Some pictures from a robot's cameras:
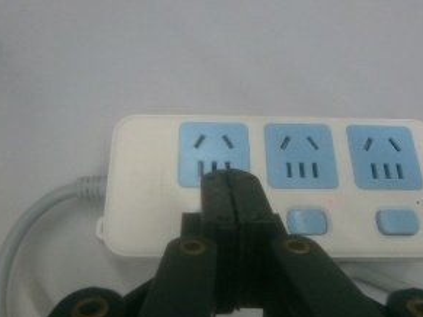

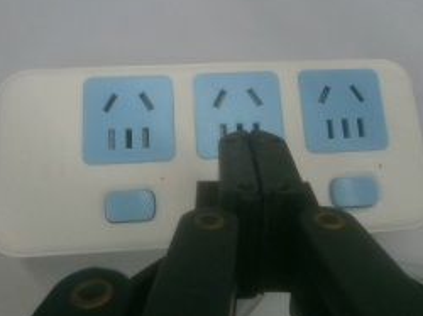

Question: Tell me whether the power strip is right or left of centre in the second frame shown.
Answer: Left.

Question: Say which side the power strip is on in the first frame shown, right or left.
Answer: Right.

